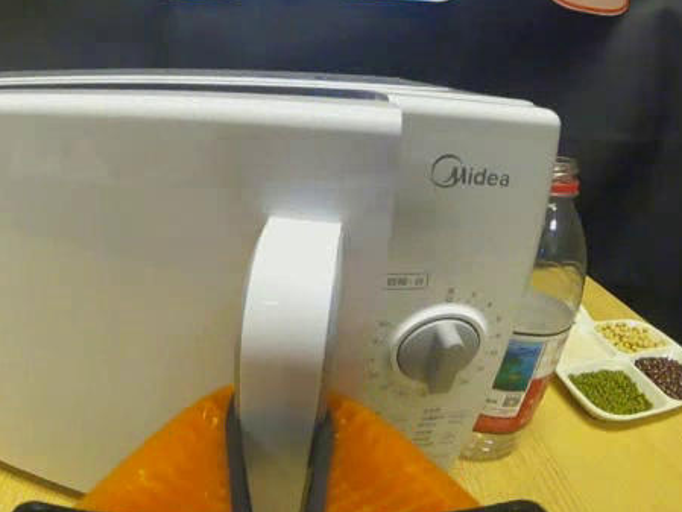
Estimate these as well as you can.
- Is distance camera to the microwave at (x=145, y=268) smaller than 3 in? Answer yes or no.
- no
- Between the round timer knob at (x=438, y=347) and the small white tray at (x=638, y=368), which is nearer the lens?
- That's the round timer knob.
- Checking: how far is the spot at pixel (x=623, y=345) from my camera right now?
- 41.0 cm, roughly.
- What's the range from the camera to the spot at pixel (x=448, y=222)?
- I'd say 17.8 cm.
